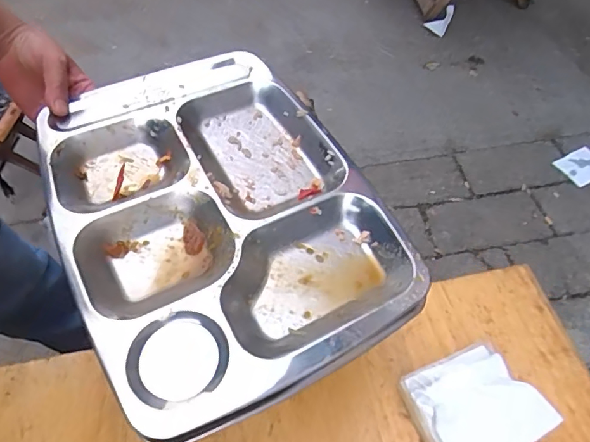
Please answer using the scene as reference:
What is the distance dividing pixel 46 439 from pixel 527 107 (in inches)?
58.47

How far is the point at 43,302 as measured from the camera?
721 millimetres

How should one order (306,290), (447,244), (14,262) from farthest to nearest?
(447,244)
(14,262)
(306,290)

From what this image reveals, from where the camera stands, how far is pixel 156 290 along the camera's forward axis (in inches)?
14.91

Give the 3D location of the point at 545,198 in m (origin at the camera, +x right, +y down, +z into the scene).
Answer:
(0.657, -0.064, 1.246)

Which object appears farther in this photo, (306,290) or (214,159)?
(214,159)

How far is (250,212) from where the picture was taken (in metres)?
0.42

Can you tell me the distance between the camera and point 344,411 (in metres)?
0.47

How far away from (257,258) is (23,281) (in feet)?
1.61

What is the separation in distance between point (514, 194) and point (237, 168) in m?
1.01

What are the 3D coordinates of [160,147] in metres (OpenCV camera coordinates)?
(-0.134, -0.075, 0.463)

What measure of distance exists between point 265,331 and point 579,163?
1244mm

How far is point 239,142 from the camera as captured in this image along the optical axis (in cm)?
48.2

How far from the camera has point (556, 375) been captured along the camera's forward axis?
0.48 metres

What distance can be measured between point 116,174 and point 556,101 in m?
1.43

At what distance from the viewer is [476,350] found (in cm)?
46.6

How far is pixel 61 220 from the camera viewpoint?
0.39 meters

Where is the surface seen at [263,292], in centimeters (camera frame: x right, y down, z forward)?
(-2.6, 5.6, 38.9)

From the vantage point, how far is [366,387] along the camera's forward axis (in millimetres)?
483

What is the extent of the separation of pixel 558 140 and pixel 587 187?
0.565ft

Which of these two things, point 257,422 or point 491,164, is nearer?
point 257,422

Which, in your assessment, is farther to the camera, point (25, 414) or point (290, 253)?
point (25, 414)

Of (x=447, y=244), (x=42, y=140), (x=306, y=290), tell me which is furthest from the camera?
(x=447, y=244)
